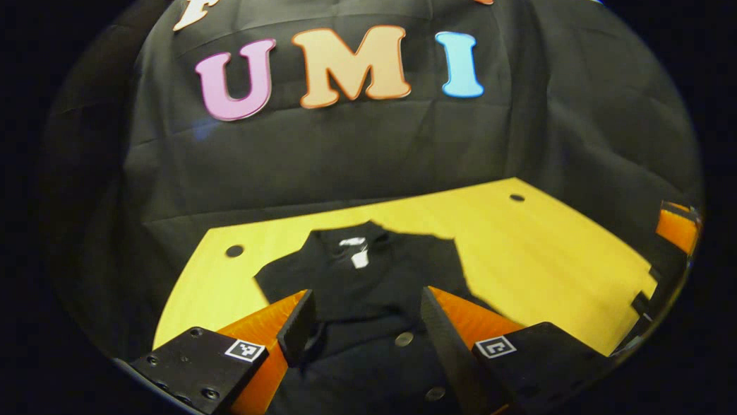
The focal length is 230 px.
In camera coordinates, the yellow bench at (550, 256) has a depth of 35.8cm.
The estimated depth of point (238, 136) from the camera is 60.2cm.
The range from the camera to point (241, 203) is 71.0cm.
